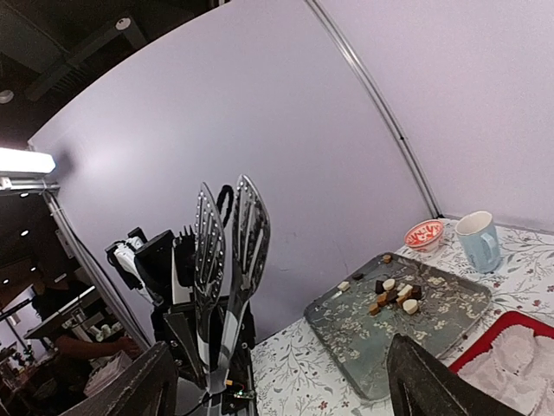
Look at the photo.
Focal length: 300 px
Operator: Find the distance between the point at (x=439, y=286) and the camera. I need it in millimeters.
Robot: roughly 558 millimetres
Operator: Find the distance between the point at (x=157, y=184) and the camera. I need it in millimeters.
Robot: roughly 794 millimetres
Operator: Find the distance between the point at (x=228, y=61) and the camera. I need it in millimeters.
Robot: roughly 790 millimetres
Operator: Find the distance between the point at (x=150, y=185) and the camera. I need it in millimeters.
Robot: roughly 791 millimetres
